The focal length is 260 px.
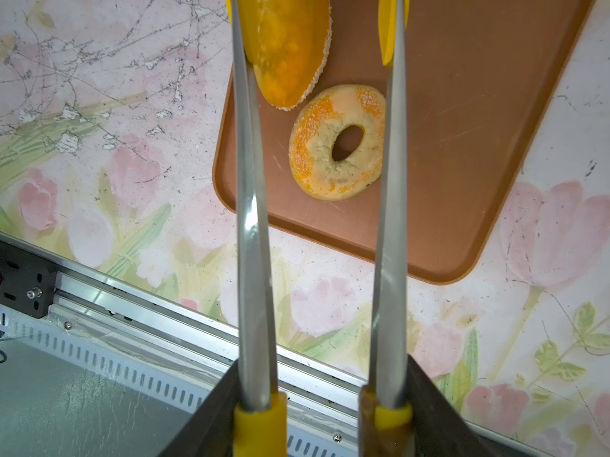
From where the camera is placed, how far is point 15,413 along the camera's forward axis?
1.254ft

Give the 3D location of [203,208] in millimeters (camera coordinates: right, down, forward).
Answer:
(-108, -20, 283)

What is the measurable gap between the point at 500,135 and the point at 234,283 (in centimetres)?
29.8

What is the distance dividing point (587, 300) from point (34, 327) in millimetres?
631

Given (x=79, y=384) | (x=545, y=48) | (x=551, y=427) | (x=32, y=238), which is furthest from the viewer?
(x=79, y=384)

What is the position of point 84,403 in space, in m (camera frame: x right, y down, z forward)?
(-0.289, 0.215, 0.360)

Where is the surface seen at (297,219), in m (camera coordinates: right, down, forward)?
(-0.006, -0.009, 0.265)

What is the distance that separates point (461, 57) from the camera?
21.1cm

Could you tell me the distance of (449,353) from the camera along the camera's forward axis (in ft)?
0.890

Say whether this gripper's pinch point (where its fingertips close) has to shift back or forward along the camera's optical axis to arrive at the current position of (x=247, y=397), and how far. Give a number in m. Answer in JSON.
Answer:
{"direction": "back", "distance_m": 0.020}

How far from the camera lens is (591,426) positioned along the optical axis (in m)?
0.261

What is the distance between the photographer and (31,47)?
0.910 ft

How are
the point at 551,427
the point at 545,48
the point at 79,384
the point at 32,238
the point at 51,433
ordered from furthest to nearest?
the point at 51,433 > the point at 79,384 > the point at 32,238 > the point at 551,427 > the point at 545,48

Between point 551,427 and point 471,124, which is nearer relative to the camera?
point 471,124

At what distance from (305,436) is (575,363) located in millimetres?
306

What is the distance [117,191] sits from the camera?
29.6 cm

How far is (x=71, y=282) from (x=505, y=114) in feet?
1.637

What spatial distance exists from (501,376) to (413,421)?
27.9 cm

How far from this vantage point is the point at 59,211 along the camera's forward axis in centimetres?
31.2

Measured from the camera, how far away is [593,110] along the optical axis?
0.206m

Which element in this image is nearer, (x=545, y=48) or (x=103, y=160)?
(x=545, y=48)

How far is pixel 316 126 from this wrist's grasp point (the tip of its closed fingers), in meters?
0.169

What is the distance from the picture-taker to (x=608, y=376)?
24.8cm

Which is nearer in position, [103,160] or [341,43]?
[341,43]

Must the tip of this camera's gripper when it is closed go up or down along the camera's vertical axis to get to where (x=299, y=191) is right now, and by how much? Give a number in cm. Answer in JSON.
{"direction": "up", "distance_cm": 8.4}

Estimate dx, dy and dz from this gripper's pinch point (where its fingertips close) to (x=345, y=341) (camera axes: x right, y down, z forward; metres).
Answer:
(0.040, 0.069, 0.192)

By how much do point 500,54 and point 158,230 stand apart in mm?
370
